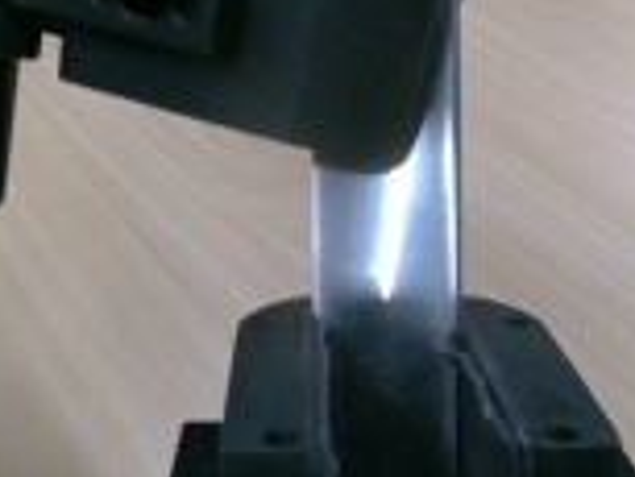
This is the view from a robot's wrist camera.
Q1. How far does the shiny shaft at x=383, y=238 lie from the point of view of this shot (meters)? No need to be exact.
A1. It's 0.09 meters away.

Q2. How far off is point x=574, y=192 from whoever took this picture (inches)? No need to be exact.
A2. 13 inches, roughly.

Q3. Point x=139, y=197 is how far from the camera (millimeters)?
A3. I'd say 350 millimeters.

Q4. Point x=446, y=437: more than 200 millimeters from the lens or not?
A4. No.

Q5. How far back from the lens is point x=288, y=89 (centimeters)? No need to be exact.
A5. Estimated at 9 centimeters.

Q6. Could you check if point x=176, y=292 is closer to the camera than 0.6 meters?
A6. Yes.

